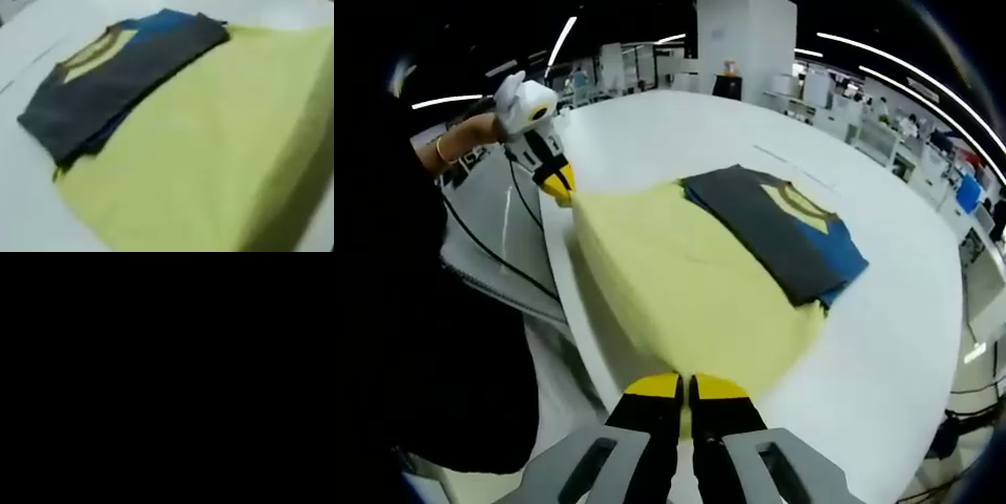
Please report the distance between the lens and point (45, 138).
A) 2621 millimeters
B) 594 millimeters
C) 1248 millimeters
D) 283 millimeters
D
Which is at less depth: the garment at (213, 138) or point (193, 233)?
A) the garment at (213, 138)
B) point (193, 233)
B
Quick one: depth of point (180, 16)?
A) 1873 millimeters
B) 879 millimeters
C) 412 millimeters
C
Depth of point (132, 224) from the viewer?
A) 124 millimeters
B) 79 millimeters
C) 308 millimeters
D) 196 millimeters
D
Point (45, 138) from the garment at (213, 138), distance?
A) 407 millimeters
B) 1562 millimeters
C) 797 millimeters
D) 208 millimeters
D
